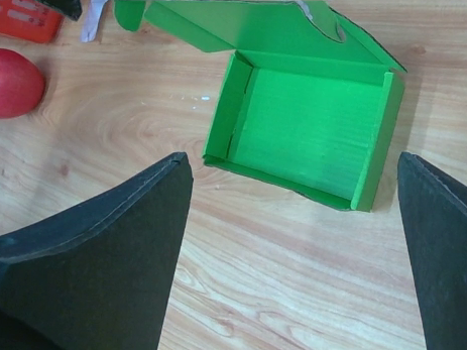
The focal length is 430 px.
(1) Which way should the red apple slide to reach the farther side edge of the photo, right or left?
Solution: right
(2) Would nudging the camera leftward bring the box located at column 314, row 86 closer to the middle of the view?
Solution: no
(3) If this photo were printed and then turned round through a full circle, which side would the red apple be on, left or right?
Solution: left
